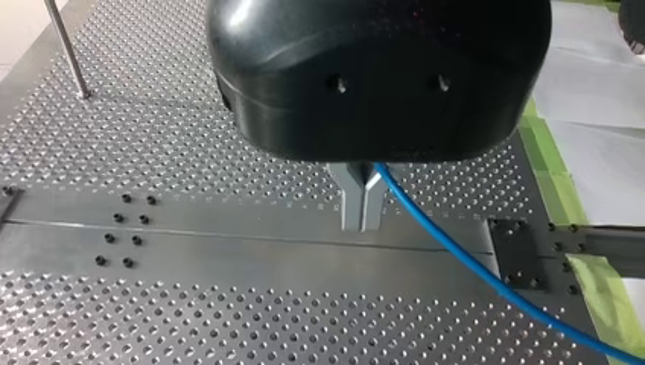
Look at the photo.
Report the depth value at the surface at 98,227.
~0.539 metres
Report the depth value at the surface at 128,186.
~0.583 metres
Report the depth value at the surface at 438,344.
~0.473 metres
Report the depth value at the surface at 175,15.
~0.857 metres
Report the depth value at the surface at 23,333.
~0.450 metres
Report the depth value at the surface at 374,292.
~0.507 metres
